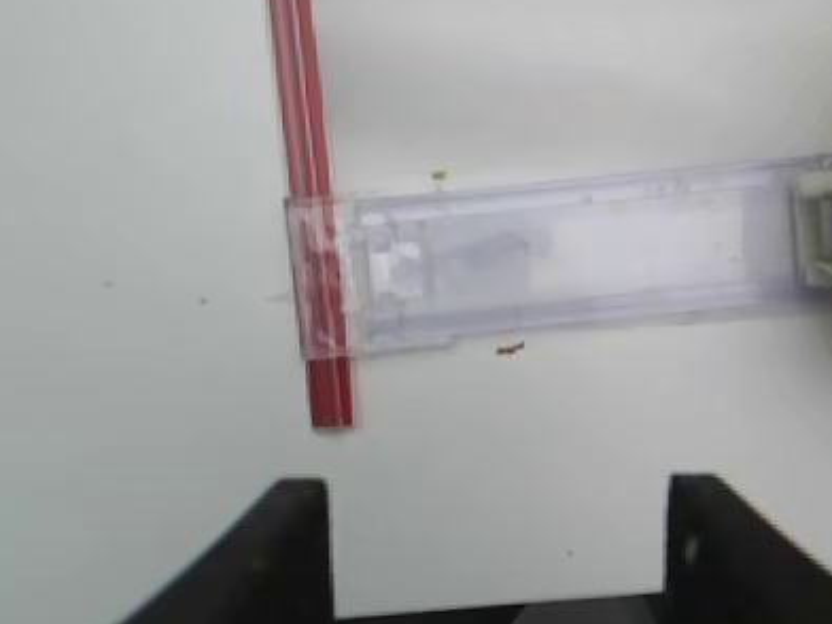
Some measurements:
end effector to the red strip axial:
6 in
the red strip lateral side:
Left
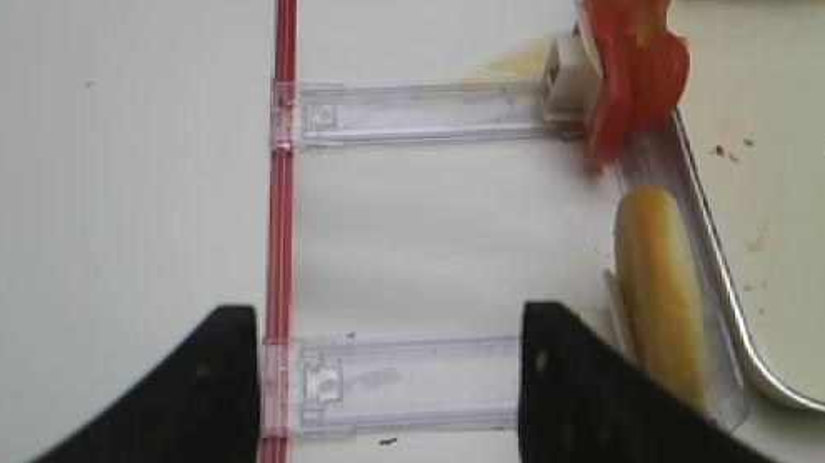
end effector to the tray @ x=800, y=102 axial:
11 in
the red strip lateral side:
Left
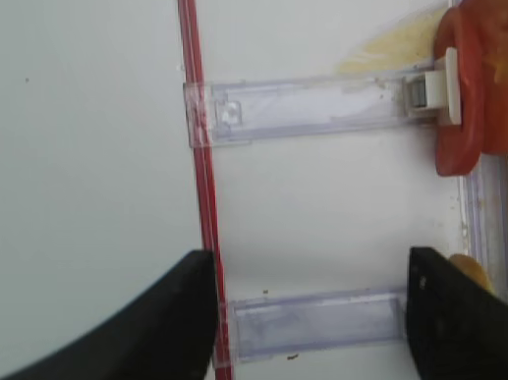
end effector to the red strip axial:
7 in
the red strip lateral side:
Left
